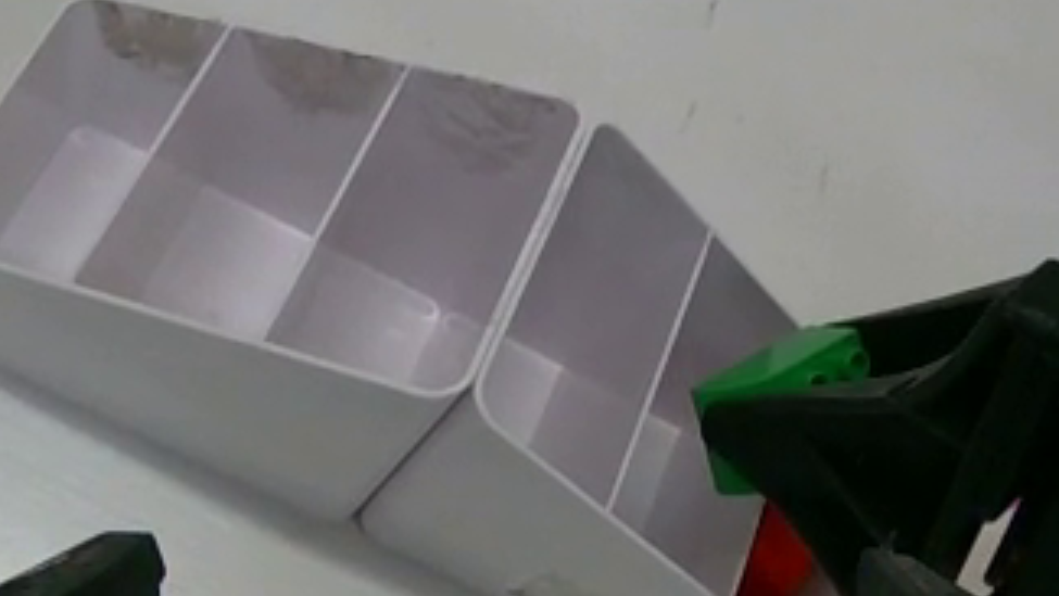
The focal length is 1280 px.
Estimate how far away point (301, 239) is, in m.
0.438
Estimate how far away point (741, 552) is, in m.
0.368
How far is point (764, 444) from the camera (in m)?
0.319
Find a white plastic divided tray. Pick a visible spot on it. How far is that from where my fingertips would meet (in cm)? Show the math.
Where the fingertips would meet: pixel (498, 575), depth ~ 14.9 cm
White plastic divided tray: pixel (265, 249), depth ~ 43.3 cm
Ahead = object depth - fingertip depth = 43.3 - 14.9 = 28.4 cm
Right of the fingertips ~ -9.0 cm
Down from the fingertips ~ -7.8 cm
Distance = sqrt(ahead**2 + right**2 + down**2) = sqrt(28.4**2 + (-9.0)**2 + (-7.8)**2) = 30.8 cm
